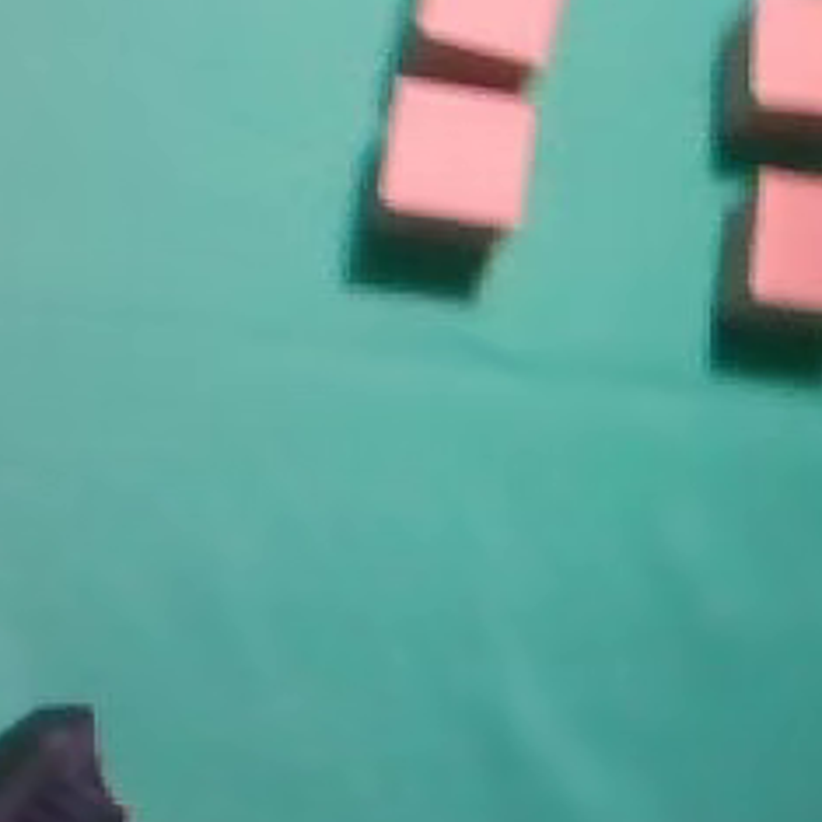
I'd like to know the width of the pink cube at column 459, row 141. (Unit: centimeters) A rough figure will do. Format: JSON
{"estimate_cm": 3}
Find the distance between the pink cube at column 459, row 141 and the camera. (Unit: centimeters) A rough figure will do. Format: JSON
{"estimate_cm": 37}
